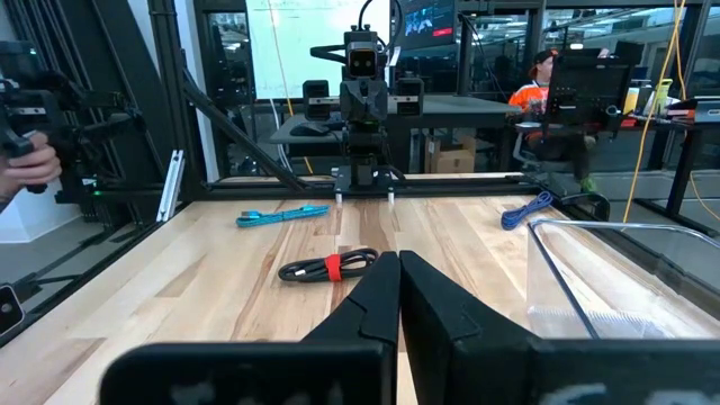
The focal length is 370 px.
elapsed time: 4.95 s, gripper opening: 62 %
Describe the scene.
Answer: A wooden worktable holds several bundled cables and a clear bin, with black gripper jaws in the foreground. Black robotic equipment stands at the far edge of the table. Behind it is an office or lab space with desks, screens and a seated person.
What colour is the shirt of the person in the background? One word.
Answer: Orange
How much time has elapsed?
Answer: The elapsed time is 4.95 s.
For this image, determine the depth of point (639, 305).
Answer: 41.5 centimeters
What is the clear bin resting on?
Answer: The clear bin is resting on the wooden tabletop.
